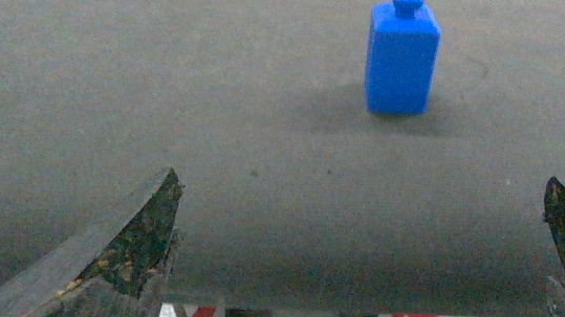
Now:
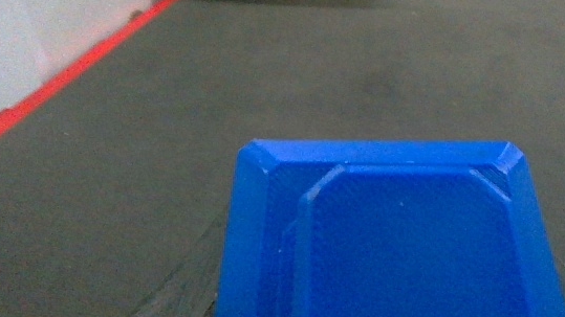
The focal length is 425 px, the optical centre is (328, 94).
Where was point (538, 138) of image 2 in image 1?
[535, 2]
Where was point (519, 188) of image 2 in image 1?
on the gripper
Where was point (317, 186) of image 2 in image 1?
moved
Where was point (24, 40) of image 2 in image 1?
out of view
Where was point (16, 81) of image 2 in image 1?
out of view
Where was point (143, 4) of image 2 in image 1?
out of view
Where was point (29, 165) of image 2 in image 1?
out of view
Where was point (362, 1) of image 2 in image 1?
out of view
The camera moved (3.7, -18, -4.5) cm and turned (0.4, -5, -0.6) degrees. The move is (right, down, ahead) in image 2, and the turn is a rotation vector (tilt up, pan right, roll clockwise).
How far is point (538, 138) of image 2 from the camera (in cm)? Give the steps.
Match in image 1: (535, 2)
Lens distortion: small
Corrected for the turn = (535, 2) rotated by (-0.4, 5, 0.6) degrees = (584, 3)
Disparity in y = 3 − 138 = -135 px
Pixels from centre = 3 − 94 = -91 px
Depth = (focal length × move down − pixels from centre × move ahead) ÷ disparity = (425 × (-18) − (-91) × (-4.5)) ÷ (-135) = (-7650 − 409.5) ÷ (-135) = -8059.5 ÷ (-135) = 59.7 cm
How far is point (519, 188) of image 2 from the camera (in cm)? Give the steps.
Match in image 1: it moves with the camera, so can't triangulate
Estimated depth ≈ 6.7 cm
